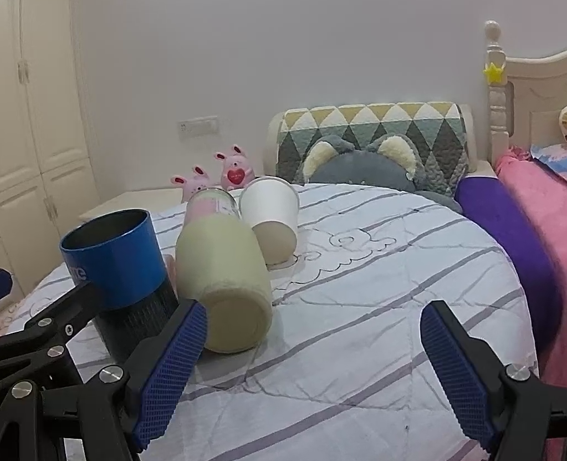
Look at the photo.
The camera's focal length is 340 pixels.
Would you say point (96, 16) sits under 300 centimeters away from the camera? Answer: yep
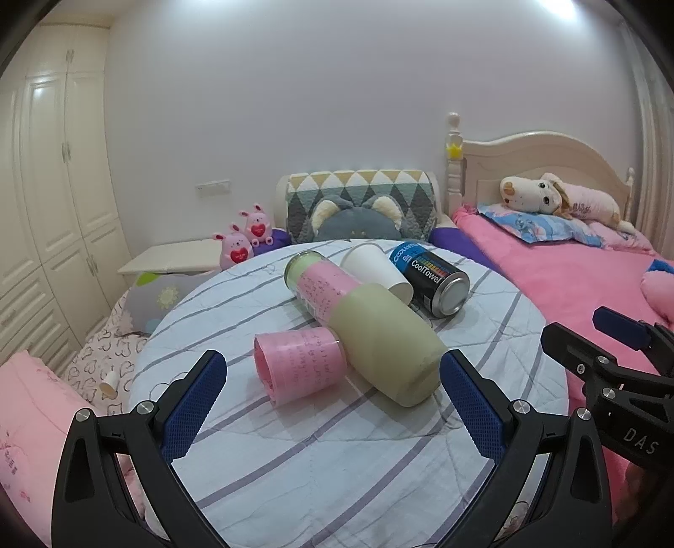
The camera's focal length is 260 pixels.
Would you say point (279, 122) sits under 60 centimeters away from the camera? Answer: nope
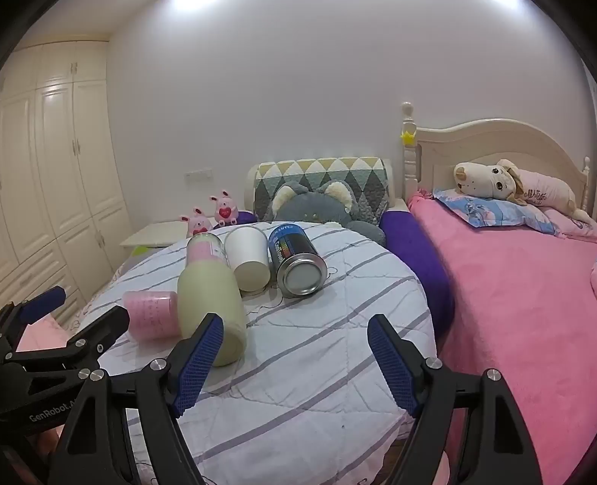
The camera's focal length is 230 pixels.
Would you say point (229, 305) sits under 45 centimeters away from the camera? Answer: yep
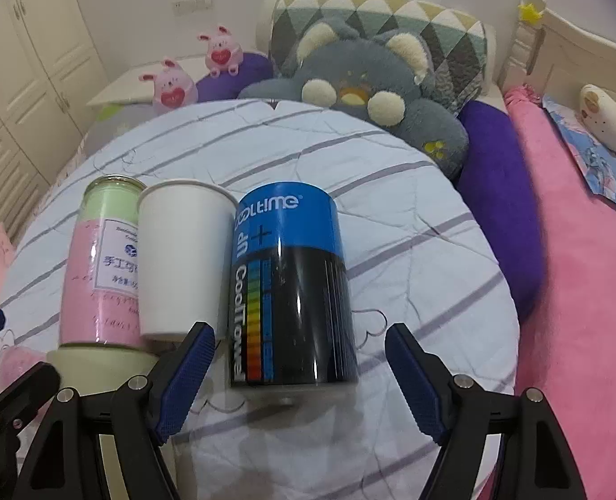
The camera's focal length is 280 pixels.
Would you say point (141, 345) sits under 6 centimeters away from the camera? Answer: nope
